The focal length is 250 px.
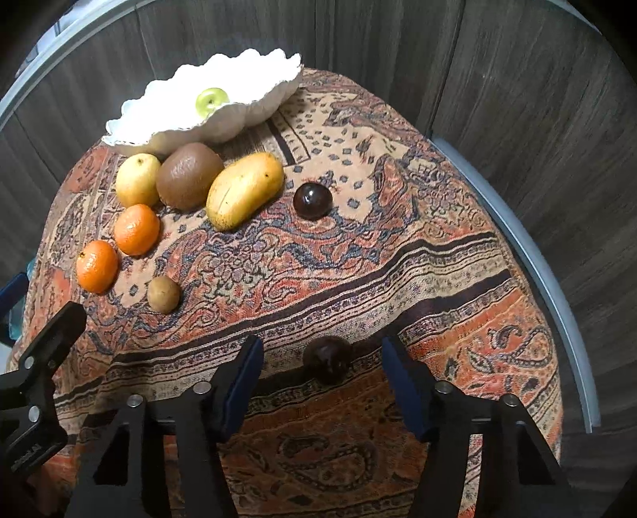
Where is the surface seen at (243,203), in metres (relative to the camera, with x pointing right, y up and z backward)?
(-0.058, 0.052, -0.171)

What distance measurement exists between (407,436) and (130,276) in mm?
236

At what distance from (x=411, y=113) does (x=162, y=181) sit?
1.330 ft

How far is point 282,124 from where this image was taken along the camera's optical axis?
10.02 inches

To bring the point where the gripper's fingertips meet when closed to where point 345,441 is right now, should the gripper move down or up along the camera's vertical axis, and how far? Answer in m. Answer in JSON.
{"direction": "down", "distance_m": 0.061}

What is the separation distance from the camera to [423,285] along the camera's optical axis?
139mm

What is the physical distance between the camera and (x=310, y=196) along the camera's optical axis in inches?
6.89

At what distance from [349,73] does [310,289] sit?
0.568m

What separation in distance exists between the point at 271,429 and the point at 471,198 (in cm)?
25.5

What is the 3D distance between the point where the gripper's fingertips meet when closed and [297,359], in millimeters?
25

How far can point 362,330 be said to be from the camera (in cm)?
15.0

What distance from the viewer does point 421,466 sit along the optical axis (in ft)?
0.288

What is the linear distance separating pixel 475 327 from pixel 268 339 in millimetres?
142

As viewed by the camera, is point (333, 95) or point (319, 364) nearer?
point (319, 364)

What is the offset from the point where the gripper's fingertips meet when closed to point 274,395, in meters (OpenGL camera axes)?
(-0.029, -0.035, -0.002)

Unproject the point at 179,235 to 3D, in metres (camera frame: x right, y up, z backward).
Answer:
(-0.122, 0.034, -0.184)

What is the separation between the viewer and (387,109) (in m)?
0.274

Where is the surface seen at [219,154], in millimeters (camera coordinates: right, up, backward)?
(-114, 134, -233)

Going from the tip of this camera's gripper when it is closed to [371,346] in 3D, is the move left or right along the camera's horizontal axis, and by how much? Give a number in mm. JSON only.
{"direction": "right", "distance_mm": 29}

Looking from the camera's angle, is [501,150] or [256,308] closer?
[256,308]

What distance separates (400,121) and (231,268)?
26.9cm

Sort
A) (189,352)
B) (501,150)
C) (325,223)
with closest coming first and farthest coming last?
(189,352), (325,223), (501,150)

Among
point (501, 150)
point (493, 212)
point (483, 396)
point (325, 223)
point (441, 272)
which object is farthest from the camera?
point (493, 212)

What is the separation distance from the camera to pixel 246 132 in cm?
25.0

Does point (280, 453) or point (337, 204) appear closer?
point (280, 453)

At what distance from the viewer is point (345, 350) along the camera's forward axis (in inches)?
5.06

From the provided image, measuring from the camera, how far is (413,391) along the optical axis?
7.5cm
